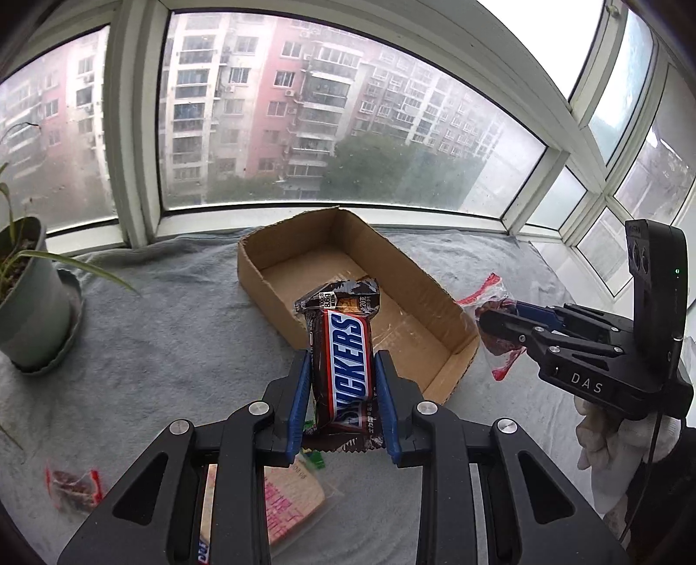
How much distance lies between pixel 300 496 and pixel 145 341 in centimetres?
21.3

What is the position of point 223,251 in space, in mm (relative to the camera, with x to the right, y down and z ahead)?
(-158, -50, 327)

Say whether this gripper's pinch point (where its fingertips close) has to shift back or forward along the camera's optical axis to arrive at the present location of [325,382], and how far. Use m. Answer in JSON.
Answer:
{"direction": "back", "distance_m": 0.029}

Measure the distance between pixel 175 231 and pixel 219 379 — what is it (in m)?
0.217

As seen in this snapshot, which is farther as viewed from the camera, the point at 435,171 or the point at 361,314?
the point at 435,171

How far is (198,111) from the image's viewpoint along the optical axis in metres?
0.234

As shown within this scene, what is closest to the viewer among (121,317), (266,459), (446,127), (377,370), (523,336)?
(266,459)

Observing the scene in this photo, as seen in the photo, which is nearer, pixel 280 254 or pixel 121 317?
pixel 121 317

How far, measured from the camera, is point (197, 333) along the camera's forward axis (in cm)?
25.0

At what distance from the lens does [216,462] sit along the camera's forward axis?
0.062 metres

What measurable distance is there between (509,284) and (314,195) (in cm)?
44.3

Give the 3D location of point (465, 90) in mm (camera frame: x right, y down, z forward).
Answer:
(207, -337, 325)

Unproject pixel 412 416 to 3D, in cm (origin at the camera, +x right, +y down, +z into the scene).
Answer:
(2.1, 3.9, 7.3)

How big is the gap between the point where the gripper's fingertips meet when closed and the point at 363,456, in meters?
0.155

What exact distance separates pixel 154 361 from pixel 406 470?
10.86 inches

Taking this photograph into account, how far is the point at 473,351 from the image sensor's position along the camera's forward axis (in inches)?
10.52

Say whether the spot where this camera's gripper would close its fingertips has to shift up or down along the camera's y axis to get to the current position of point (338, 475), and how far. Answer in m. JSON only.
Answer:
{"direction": "down", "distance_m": 0.135}

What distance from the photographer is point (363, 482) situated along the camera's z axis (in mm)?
201

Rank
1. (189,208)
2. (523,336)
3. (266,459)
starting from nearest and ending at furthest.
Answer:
(266,459) < (523,336) < (189,208)

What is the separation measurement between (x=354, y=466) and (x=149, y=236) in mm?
370

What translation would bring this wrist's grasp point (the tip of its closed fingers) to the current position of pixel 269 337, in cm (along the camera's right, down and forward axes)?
(-7.8, 1.6, 14.5)

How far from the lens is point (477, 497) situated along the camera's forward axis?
0.205 m

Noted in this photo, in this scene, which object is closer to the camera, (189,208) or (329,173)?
(189,208)

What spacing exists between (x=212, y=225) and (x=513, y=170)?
0.690m

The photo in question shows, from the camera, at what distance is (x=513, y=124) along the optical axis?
1.336 feet

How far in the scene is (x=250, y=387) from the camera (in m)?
0.234

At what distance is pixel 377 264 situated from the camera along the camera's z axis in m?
0.364
